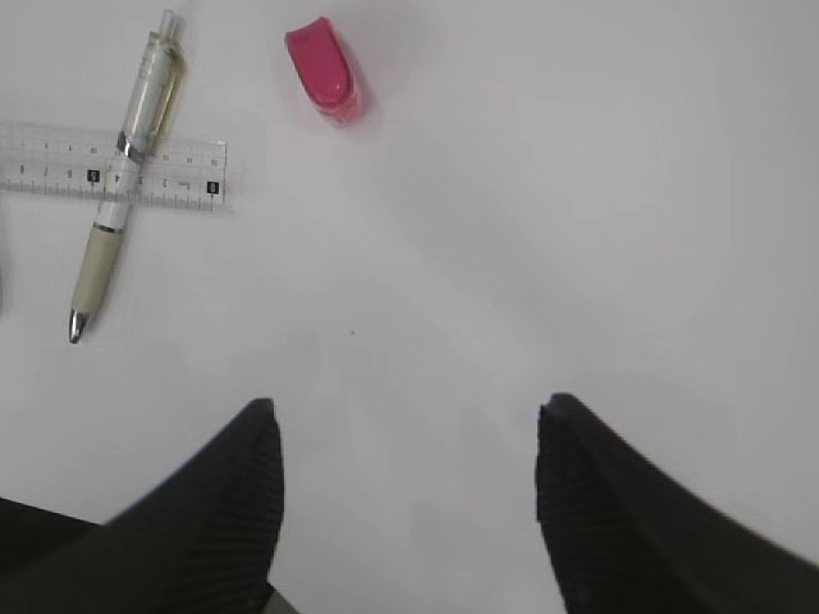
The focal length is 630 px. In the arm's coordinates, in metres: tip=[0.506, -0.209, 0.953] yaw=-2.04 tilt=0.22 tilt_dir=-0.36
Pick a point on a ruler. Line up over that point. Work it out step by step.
Ruler: pixel (49, 160)
Going straight down, the gripper lands at: (407, 263)
Gap right in the image ≈ -0.149 m
Gap up in the image ≈ 0.044 m
Image right, in the arm's axes = (cos(yaw), sin(yaw)) = (cos(-2.04), sin(-2.04)) = (-0.452, -0.892)
Image up, in the arm's axes = (-sin(yaw), cos(yaw)) = (0.892, -0.452)
Move = gap right × image right + gap up × image up = -0.149 × (-0.452, -0.892) + 0.044 × (0.892, -0.452) = (0.107, 0.113) m
Goal = tip + move = (0.506, -0.209) + (0.107, 0.113) = (0.613, -0.096) m
Distance to move = √(0.107² + 0.113²) = 0.156 m
Lined up already (within 0.02 m)? 0.156 ≥ 0.02, so no
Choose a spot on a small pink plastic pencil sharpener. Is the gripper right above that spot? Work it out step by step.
Small pink plastic pencil sharpener: pixel (323, 67)
Going straight down, the gripper lands at: (407, 263)
Gap right in the image ≈ -0.031 m
Gap up in the image ≈ 0.079 m
Image right, in the arm's axes = (cos(yaw), sin(yaw)) = (cos(-2.04), sin(-2.04)) = (-0.452, -0.892)
Image up, in the arm's axes = (-sin(yaw), cos(yaw)) = (0.892, -0.452)
Move = gap right × image right + gap up × image up = -0.031 × (-0.452, -0.892) + 0.079 × (0.892, -0.452) = (0.084, -0.008) m
Goal = tip + move = (0.506, -0.209) + (0.084, -0.008) = (0.590, -0.217) m
Distance to move = √(0.084² + (-0.008)²) = 0.084 m
Lined up (within 0.02 m)? 0.084 ≥ 0.02, so no
